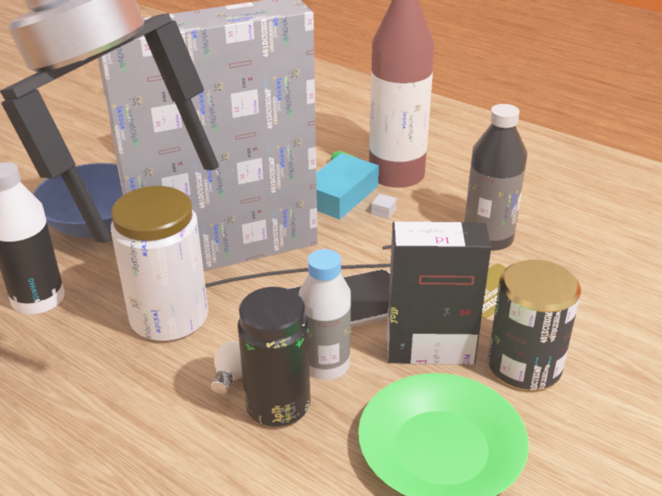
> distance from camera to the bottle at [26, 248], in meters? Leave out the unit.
0.857
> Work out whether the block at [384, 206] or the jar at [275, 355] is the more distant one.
block
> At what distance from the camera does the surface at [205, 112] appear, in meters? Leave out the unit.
0.848
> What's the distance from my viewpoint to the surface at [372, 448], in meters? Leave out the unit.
0.738
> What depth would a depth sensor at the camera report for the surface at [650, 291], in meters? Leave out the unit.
0.932
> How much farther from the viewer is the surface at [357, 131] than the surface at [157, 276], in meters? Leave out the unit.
0.409
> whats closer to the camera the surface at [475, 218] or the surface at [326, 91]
surface at [475, 218]
